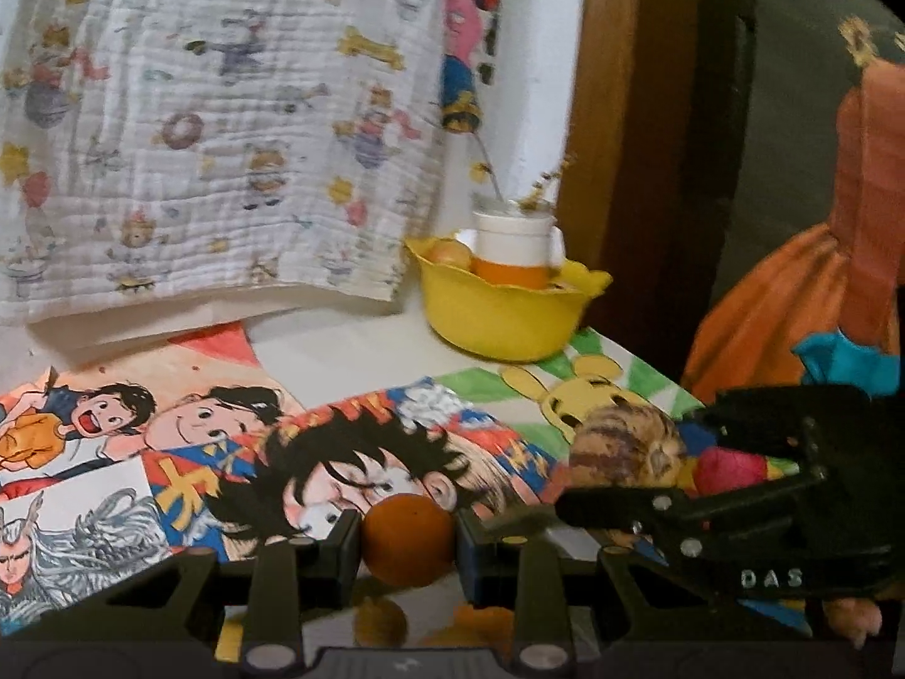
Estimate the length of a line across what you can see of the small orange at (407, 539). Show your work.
Physical size: about 3.0 cm
Endpoints: (407, 494), (407, 586)
Size in the image = 586 - 494 = 92 px
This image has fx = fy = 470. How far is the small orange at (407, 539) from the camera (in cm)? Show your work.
Depth = focal length * physical size / size in the image = 470 * 3.0 / 92 = 15.3 cm
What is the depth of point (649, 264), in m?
0.604
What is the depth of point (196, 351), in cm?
41.9
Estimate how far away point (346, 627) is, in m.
0.214
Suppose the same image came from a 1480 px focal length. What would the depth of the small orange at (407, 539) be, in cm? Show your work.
Depth = focal length * physical size / size in the image = 1480 * 3.0 / 92 = 48.3 cm
